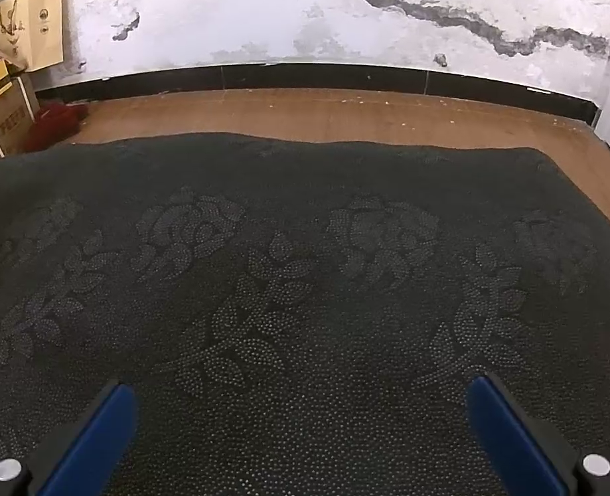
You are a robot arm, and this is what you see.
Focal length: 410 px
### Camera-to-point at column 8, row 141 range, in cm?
120.5

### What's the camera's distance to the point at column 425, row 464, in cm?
19.9

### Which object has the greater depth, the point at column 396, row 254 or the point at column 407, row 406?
point at column 396, row 254

